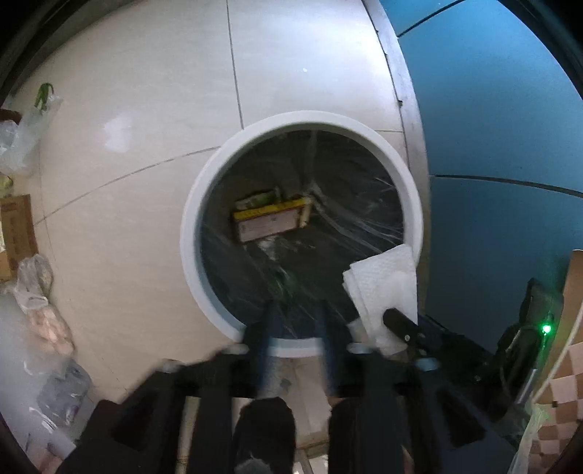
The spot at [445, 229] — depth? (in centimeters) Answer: About 37.4 cm.
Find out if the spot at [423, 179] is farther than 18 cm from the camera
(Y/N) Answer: Y.
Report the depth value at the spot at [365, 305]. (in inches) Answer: About 8.0 in.
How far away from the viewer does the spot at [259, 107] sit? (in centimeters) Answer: About 38.7 cm.
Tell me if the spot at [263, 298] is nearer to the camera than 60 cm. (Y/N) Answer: Y.
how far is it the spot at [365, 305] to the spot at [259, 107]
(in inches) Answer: About 16.3 in.
